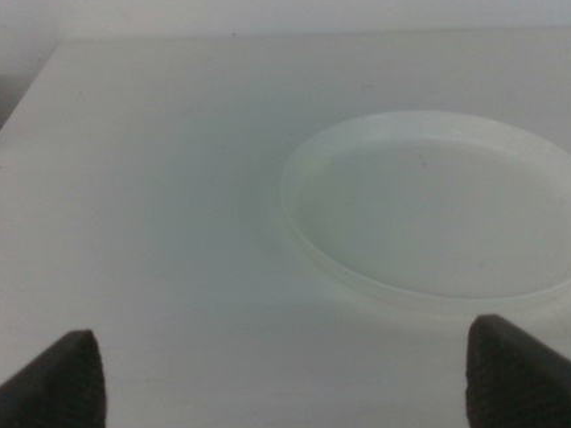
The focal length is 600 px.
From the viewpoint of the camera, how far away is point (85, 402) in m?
0.107

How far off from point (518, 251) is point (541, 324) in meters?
0.054

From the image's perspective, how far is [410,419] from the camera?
257 mm

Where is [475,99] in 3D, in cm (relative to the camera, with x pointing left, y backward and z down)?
(-15.4, -49.1, -9.3)

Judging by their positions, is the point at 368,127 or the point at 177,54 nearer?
the point at 368,127

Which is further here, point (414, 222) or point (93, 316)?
point (414, 222)

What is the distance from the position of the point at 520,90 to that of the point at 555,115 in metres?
0.046

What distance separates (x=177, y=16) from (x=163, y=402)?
0.442m

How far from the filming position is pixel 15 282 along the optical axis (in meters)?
0.328

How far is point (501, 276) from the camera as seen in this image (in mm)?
324

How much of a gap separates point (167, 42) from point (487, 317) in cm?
55.2

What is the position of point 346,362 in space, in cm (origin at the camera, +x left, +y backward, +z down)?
(-2.9, -28.1, 7.0)

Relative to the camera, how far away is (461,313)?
0.303 meters

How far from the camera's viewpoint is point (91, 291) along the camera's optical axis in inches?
12.64

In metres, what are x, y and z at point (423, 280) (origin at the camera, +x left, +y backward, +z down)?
(-0.074, -0.323, 0.036)

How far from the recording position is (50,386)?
0.093 meters

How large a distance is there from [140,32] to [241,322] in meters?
0.411

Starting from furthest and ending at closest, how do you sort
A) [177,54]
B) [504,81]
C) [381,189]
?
[177,54] → [504,81] → [381,189]

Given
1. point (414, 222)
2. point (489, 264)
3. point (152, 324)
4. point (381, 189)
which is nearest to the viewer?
point (152, 324)

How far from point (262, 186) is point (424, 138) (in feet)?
0.424

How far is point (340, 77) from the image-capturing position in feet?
1.754

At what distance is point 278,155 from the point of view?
0.429 meters

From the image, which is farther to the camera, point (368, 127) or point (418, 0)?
point (418, 0)
